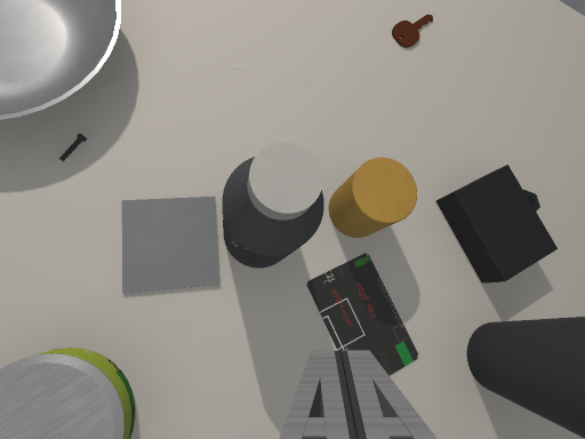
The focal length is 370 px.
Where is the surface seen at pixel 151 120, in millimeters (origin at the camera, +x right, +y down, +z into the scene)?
(-105, -74, 277)

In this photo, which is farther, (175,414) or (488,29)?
(488,29)

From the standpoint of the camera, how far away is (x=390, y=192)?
0.771ft

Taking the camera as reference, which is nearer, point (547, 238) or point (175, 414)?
point (175, 414)

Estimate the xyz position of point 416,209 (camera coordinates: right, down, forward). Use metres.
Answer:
(0.100, -0.008, 0.299)

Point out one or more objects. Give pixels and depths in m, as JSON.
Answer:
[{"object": "bottle", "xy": [278, 197], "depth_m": 0.146}, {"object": "tile", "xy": [169, 244], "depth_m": 0.258}, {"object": "bolt", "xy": [73, 146], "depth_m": 0.259}, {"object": "box", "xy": [496, 225], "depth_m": 0.278}, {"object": "cup", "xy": [535, 366], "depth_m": 0.211}, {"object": "card", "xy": [362, 313], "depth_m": 0.273}]

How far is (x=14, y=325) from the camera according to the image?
0.767 feet

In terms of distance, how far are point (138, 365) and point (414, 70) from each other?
31.9cm

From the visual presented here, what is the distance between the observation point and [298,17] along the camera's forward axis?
318mm

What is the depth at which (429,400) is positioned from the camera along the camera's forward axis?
0.883 feet

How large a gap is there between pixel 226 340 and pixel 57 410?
3.93 inches

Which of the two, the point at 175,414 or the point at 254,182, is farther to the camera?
the point at 175,414

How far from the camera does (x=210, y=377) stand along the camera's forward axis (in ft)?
0.811

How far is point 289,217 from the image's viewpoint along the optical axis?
154 mm

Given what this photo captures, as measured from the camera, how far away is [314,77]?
30.9 cm

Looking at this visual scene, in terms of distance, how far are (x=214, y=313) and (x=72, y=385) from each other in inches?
3.50

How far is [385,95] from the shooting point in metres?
0.317

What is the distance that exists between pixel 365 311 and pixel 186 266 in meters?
0.133
